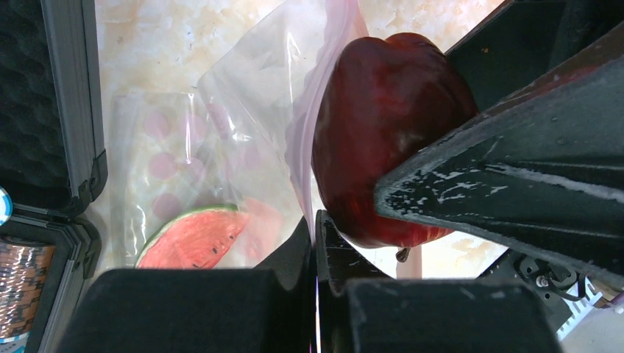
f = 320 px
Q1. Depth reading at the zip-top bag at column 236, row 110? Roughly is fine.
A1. 329mm

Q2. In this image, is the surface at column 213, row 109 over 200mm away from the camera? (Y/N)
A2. Y

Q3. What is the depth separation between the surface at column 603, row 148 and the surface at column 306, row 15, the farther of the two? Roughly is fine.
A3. 258mm

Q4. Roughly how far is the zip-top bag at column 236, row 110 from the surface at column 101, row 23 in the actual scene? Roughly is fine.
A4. 154mm

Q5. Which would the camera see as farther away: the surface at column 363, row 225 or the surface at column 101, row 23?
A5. the surface at column 101, row 23

